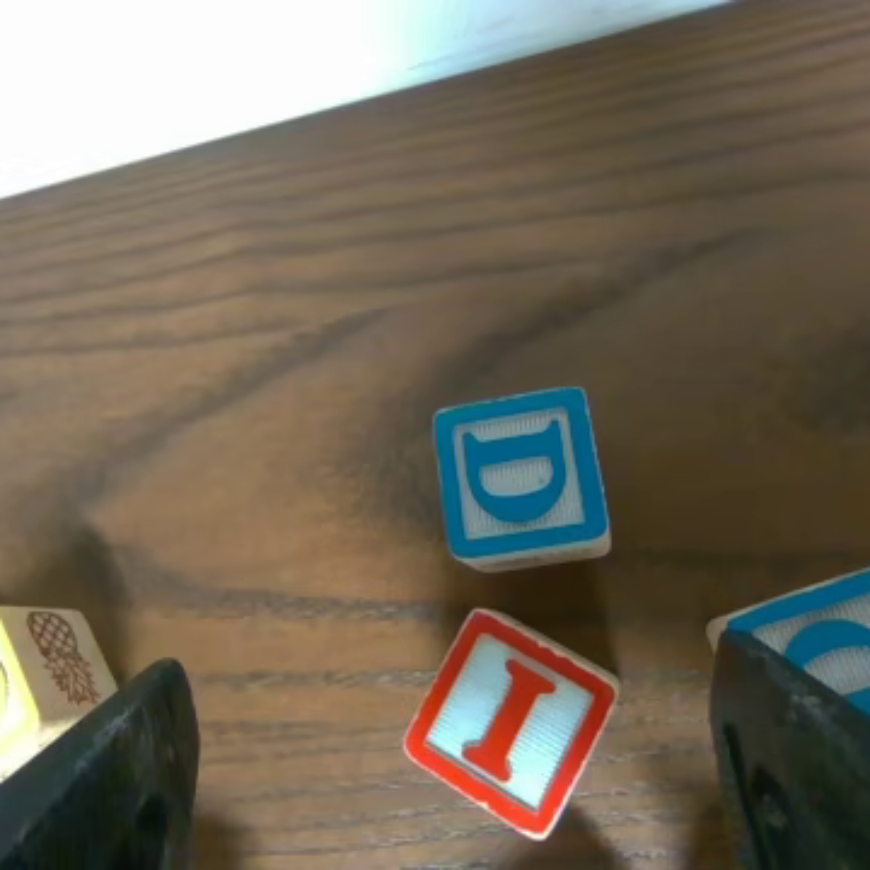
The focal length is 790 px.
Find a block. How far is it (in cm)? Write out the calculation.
Location: (511, 721)
Edge pixels: (470, 798), (551, 643)
Size in the image = sqrt((551 - 470)^2 + (798 - 643)^2) = 175 px
Real size ≈ 3.0 cm
Depth = focal length * real size / size in the image = 790 * 3.0 / 175 = 13.5 cm
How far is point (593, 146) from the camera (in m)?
0.198
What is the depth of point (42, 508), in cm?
20.8
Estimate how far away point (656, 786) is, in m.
0.157
